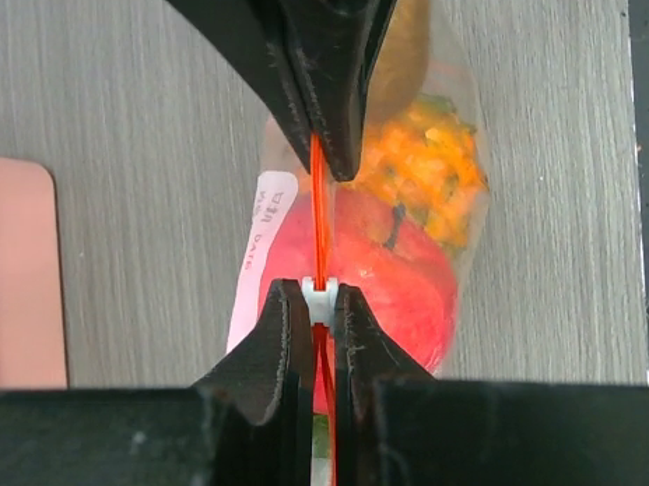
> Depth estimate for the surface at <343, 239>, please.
0.173m from the camera.
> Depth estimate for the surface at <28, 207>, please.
0.451m from the camera.
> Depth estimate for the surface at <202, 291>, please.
0.443m from the camera.
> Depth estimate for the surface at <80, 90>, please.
0.470m from the camera.
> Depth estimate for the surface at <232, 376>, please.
0.085m from the camera.
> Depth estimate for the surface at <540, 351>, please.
0.363m from the camera.
